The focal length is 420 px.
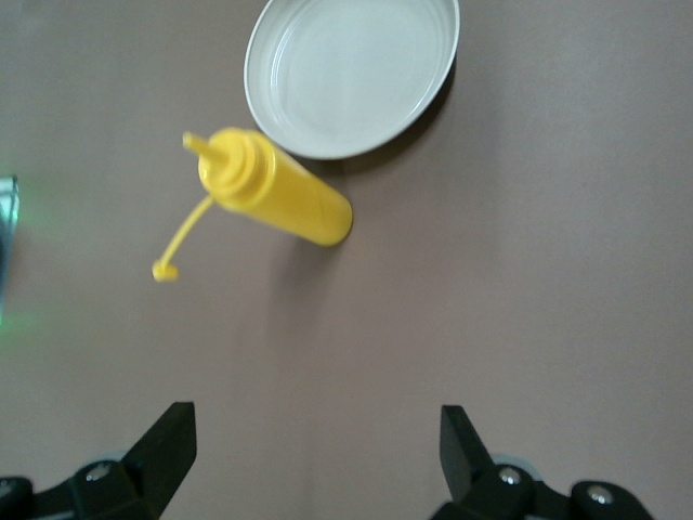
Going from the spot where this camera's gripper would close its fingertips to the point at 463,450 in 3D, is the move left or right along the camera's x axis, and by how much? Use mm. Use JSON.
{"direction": "right", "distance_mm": 43}

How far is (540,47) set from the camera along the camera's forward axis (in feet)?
1.061

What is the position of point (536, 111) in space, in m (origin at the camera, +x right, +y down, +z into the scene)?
(0.143, -0.115, 0.318)

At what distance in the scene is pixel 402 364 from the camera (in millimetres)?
328

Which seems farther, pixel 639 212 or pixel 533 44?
pixel 533 44

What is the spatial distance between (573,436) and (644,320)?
0.300ft

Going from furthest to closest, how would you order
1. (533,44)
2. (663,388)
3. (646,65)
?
(533,44), (646,65), (663,388)

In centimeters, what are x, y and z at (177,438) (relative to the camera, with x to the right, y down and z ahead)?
(-5.6, 5.7, 13.4)

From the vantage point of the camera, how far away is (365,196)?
35.8cm

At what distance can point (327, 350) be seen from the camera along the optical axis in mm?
350

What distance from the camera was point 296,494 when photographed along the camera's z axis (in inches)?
13.51

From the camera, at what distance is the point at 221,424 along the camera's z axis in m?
0.375

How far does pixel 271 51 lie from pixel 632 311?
372 mm

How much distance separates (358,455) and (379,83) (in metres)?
0.309

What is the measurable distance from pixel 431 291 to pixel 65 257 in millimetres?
417

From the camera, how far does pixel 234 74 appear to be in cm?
42.6

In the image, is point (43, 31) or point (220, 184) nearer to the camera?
point (220, 184)

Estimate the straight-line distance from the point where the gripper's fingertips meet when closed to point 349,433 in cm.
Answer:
18.8

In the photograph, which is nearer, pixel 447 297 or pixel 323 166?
pixel 447 297

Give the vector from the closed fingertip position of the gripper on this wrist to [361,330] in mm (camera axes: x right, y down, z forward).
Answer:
(21, -3, 179)

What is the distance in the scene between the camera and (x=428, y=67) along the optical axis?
34.2cm

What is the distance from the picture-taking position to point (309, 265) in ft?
1.201

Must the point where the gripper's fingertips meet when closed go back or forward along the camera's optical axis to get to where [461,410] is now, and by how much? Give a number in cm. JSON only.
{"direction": "back", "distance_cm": 2.3}

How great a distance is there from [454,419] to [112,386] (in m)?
0.410

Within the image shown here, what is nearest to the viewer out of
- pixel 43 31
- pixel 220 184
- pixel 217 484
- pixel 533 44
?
pixel 220 184

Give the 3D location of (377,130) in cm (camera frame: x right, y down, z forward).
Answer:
(2.3, -10.9, 34.7)

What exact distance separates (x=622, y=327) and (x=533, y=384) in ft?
0.229
